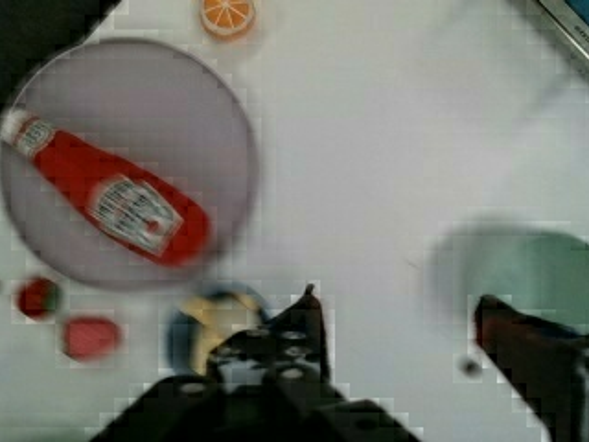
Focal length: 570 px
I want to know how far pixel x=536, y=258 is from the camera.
23.0 inches.

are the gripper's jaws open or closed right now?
open

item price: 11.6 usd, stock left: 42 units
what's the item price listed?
11.6 usd

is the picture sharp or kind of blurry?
kind of blurry

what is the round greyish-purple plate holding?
a red ketchup bottle is lying on the plate.

